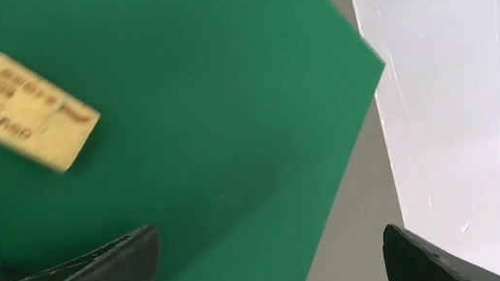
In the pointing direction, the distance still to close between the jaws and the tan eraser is 6 millimetres.
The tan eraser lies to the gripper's left.
